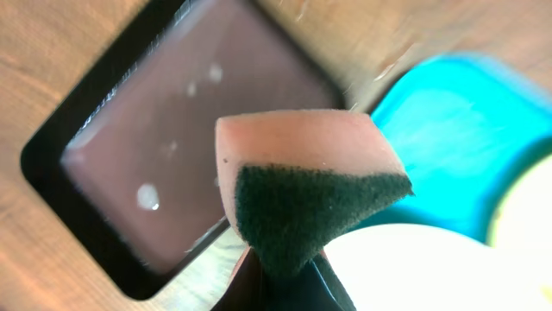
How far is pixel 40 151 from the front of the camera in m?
0.30

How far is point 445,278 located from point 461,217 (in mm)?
59

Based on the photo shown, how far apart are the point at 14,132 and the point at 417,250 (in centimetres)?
44.3

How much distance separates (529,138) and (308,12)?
8.82 inches

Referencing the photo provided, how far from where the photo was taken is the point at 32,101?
306 mm

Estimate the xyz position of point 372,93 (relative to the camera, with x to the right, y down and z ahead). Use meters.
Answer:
(0.088, -0.058, 0.258)

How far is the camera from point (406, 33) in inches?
9.87

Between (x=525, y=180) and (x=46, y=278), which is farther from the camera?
(x=46, y=278)

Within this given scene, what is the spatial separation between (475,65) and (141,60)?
316 millimetres

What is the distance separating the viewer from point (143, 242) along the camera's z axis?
296 mm

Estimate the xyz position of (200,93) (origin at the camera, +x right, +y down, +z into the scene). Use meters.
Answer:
(-0.076, -0.062, 0.278)

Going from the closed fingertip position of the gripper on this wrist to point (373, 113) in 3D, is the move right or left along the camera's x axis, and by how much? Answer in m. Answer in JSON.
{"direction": "right", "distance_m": 0.089}

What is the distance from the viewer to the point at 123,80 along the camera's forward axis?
0.946 feet

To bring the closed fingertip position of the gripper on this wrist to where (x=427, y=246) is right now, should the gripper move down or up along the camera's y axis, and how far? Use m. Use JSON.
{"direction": "down", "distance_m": 0.049}

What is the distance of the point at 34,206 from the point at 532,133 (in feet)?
1.67

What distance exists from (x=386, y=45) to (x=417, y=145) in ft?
0.31

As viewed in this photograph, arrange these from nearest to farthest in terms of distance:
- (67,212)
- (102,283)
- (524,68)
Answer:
(524,68)
(67,212)
(102,283)

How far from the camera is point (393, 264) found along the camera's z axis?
0.26 m

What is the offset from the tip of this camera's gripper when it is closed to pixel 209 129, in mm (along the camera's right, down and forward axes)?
(-67, -61, 184)

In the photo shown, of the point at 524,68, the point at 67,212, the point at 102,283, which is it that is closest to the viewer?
the point at 524,68

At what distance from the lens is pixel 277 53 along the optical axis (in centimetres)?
26.6

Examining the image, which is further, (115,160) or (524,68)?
(115,160)

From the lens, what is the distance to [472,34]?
0.24 meters

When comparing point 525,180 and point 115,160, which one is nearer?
point 525,180

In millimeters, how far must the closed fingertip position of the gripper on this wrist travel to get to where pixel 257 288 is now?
33

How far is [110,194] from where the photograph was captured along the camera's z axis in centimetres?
29.8

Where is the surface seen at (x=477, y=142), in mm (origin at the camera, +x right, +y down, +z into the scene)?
(177, -13, 246)
